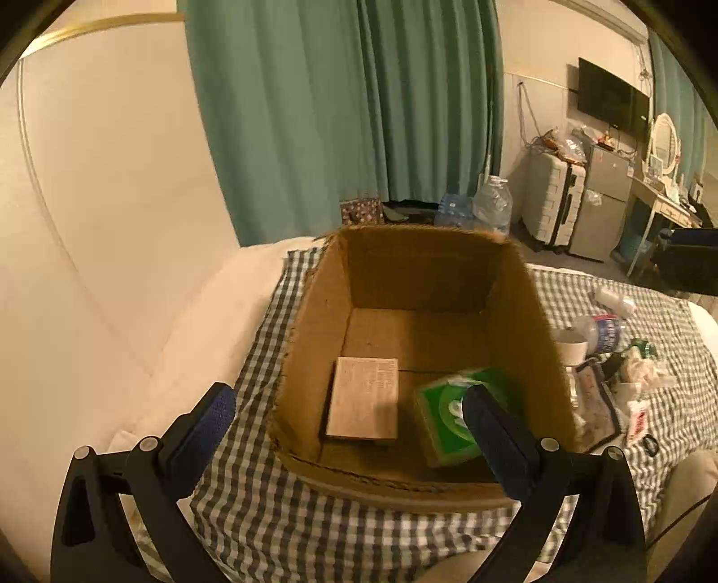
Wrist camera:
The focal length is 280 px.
> Tell me if point (363,180) is farther away than point (385,524). (yes/no)
yes
> How much more remote from the camera is point (395,146) than point (355,350)?
about 1.349 meters
> Kindly provide the distance between point (362,119) and point (298,326).
about 1.777 meters
